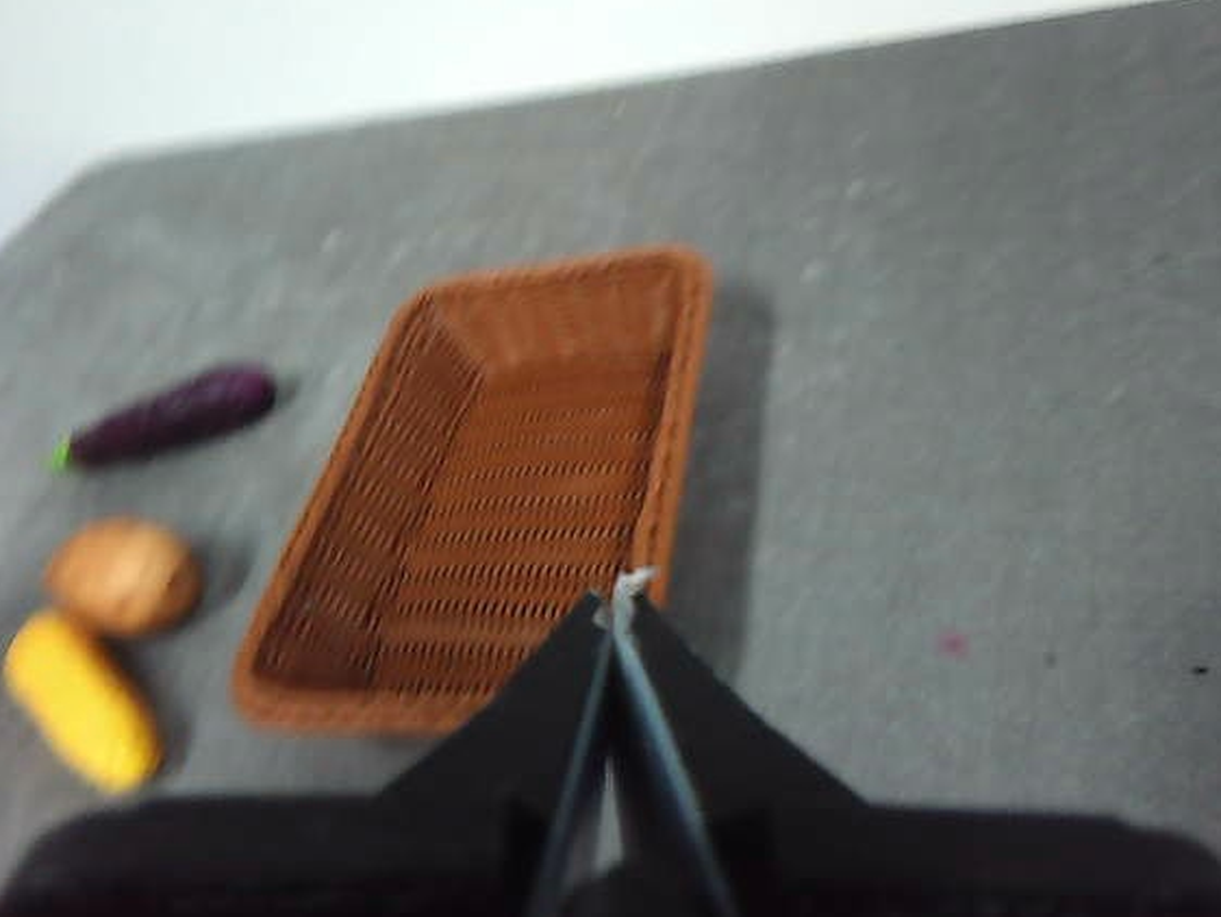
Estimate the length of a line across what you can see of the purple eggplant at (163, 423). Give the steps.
Real size: about 3.4 cm
Edge pixels: (153, 396), (173, 447)
Size in pixels = sqrt((173 - 153)^2 + (447 - 396)^2) = 55 px
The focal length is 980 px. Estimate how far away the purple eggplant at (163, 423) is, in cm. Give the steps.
Depth = focal length * real size / size in pixels = 980 * 3.4 / 55 = 60.6 cm
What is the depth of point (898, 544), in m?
0.443
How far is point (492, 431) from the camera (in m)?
0.562
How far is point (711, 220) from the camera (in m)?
0.651
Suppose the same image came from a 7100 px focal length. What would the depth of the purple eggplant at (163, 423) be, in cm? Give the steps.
Depth = focal length * real size / size in pixels = 7100 * 3.4 / 55 = 438.9 cm
